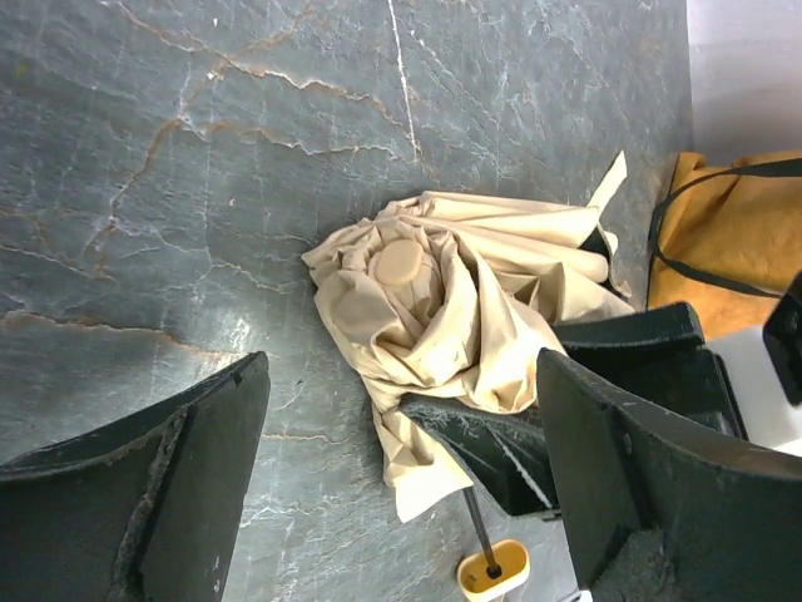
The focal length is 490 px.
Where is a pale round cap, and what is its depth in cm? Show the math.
Location: (402, 256)
Edges: (377, 262), (420, 262)
Size in the image = 420 - 377 = 43 px
Real size ~ 1.6 cm
Depth = focal length * real size / size in the image = 490 * 1.6 / 43 = 18.2 cm
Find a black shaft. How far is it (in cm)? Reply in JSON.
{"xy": [494, 571], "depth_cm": 35.9}
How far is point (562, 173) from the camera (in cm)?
36.2
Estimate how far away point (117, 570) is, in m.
0.072
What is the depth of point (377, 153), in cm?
20.4
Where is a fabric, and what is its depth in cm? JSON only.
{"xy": [421, 326], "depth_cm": 17.7}
